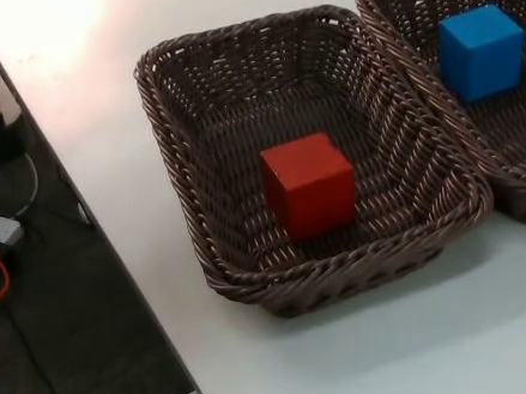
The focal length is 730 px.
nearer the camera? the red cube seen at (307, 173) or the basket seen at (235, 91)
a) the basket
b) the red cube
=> b
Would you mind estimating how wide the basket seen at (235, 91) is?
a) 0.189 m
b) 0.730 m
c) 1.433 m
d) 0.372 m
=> a
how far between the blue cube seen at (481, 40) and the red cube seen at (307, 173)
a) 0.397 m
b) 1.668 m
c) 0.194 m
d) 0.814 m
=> c
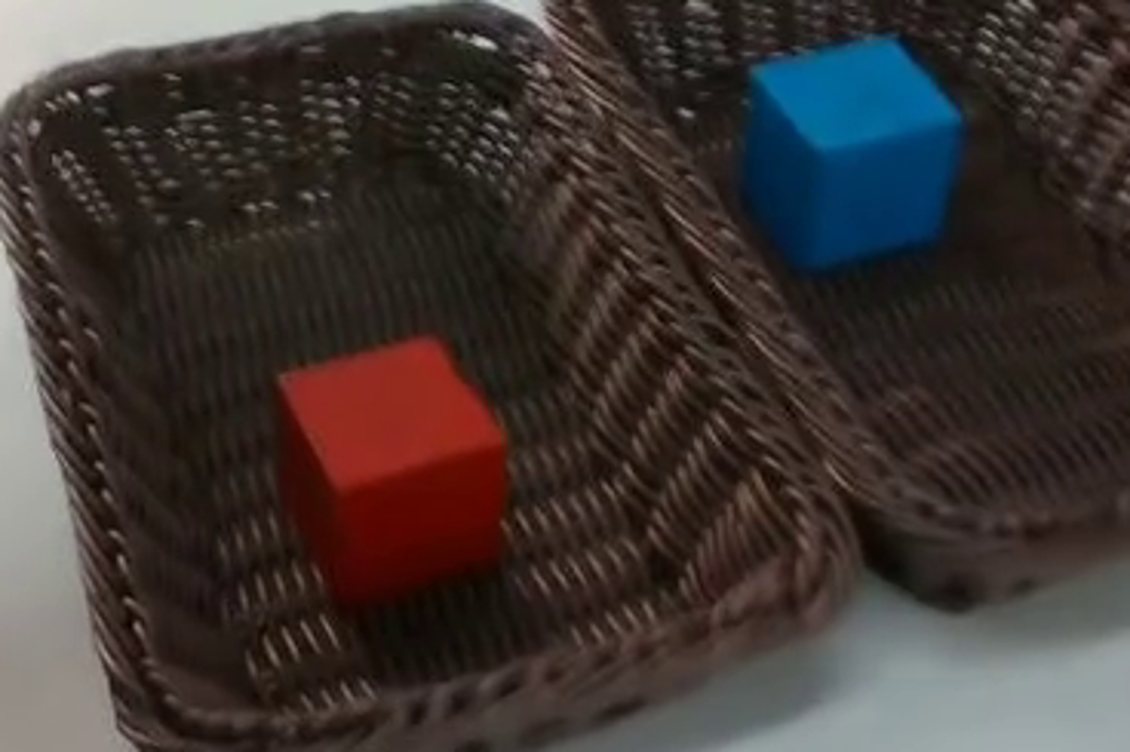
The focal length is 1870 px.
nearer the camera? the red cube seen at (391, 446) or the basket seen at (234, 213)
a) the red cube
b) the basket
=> a
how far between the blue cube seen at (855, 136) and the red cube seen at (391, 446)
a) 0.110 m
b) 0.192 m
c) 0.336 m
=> b
